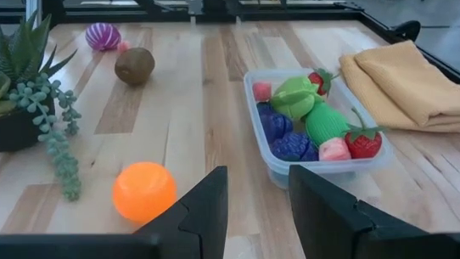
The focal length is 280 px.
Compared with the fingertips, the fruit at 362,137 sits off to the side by 4 in right.
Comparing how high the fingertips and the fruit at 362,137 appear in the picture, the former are lower.
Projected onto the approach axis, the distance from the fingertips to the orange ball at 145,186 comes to 4 in.
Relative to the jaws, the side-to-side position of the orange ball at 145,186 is 3 in left.
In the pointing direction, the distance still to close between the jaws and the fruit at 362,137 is 5 in.
